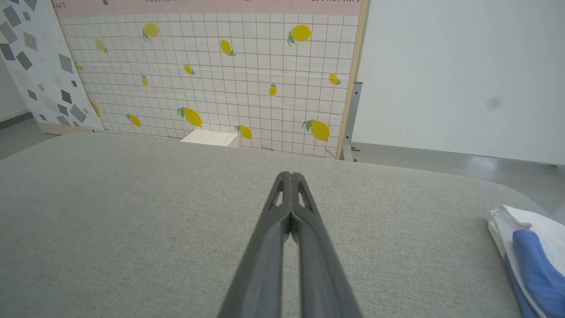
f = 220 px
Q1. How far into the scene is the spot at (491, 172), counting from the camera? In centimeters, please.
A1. about 101.9cm

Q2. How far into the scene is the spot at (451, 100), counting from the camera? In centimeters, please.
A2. about 90.9cm

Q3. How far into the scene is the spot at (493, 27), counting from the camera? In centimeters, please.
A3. about 75.4cm

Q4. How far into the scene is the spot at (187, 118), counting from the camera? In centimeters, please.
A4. about 103.6cm

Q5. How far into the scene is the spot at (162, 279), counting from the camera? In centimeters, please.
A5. about 21.6cm

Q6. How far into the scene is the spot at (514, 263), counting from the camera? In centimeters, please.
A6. about 21.7cm

